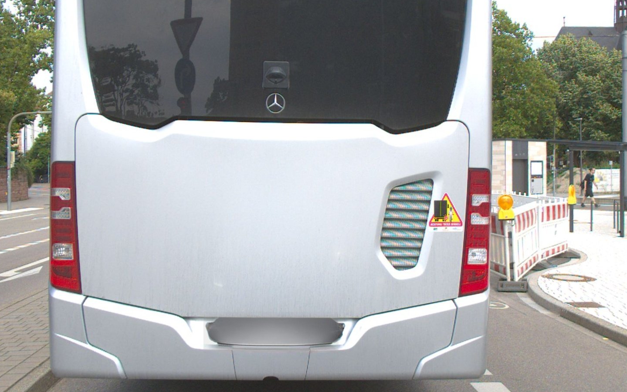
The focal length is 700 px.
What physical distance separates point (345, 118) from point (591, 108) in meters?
77.6

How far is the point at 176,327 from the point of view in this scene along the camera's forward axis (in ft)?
12.4

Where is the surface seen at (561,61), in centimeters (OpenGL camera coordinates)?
(2764, 1427, -7789)

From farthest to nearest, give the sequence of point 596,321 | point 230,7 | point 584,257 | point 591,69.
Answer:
1. point 591,69
2. point 584,257
3. point 596,321
4. point 230,7

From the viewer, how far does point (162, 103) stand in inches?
149

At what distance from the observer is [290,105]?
3799 millimetres

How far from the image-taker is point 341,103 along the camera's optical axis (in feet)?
12.4

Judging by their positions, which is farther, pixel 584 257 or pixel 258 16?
pixel 584 257

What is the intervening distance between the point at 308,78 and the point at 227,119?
19.9 inches

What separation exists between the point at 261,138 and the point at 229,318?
0.93m

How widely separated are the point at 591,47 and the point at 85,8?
266ft

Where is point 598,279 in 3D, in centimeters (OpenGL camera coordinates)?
(416, -116, -1028)

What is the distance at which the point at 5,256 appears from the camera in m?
15.0

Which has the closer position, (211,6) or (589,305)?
(211,6)

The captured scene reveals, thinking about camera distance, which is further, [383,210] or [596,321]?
[596,321]

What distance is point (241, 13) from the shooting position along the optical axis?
3.80 meters

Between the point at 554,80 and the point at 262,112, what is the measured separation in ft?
261

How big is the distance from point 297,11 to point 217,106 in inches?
25.6

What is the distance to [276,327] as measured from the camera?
12.2 feet

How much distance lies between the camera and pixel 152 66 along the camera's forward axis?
3.77 metres

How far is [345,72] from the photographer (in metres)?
3.80

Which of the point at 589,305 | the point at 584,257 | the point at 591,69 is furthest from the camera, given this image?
the point at 591,69

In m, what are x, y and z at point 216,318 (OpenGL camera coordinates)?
(-0.52, -0.63, -3.79)
